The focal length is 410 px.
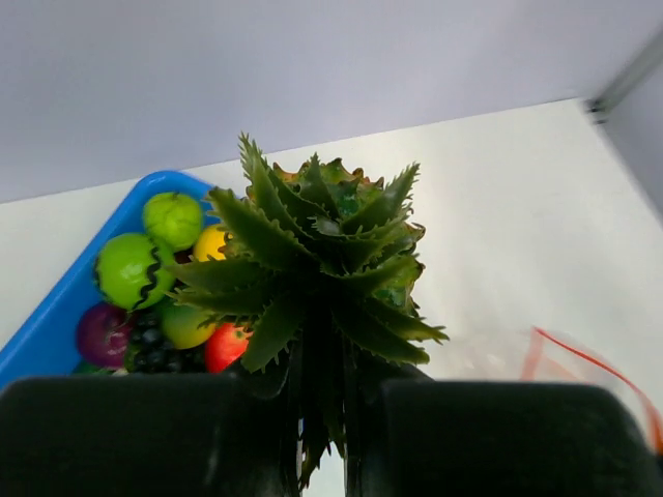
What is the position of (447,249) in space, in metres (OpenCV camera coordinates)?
(0.175, -0.005, 0.619)

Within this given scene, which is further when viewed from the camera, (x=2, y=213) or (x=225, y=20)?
(x=2, y=213)

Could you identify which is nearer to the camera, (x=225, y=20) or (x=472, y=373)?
(x=225, y=20)

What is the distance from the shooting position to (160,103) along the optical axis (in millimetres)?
513

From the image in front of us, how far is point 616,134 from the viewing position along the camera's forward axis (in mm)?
823

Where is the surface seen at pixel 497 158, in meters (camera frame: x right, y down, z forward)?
(0.286, -0.162, 0.699)

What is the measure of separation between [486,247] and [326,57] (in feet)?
1.195

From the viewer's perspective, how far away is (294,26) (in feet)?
1.546

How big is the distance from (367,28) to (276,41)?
11.8 cm

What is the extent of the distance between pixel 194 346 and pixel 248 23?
0.368 metres

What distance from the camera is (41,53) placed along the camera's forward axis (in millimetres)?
410

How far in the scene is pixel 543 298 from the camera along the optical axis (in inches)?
23.74

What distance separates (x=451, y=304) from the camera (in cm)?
58.4

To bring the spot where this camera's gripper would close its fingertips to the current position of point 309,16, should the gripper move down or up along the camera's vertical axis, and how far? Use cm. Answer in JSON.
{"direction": "up", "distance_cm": 29.3}

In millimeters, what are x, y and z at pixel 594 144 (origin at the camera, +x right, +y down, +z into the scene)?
(481, -199, 736)

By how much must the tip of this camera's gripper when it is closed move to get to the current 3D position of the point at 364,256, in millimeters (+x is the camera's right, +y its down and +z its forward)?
(11, -18, -33)

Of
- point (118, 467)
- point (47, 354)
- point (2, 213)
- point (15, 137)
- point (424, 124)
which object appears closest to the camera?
point (118, 467)

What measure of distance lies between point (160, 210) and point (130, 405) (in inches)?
18.45

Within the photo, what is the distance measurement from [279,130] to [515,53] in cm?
39.4

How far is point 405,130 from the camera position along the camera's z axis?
704 mm

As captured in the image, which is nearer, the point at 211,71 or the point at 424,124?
the point at 211,71

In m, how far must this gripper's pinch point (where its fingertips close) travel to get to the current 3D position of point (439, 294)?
0.468

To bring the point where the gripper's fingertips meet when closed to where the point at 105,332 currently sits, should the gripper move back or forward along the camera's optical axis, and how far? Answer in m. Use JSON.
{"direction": "forward", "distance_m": 0.275}

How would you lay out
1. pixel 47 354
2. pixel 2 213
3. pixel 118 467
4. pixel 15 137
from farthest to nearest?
pixel 2 213 → pixel 15 137 → pixel 47 354 → pixel 118 467

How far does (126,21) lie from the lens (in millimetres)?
407

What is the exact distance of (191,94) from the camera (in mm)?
516

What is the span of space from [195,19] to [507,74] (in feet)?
1.676
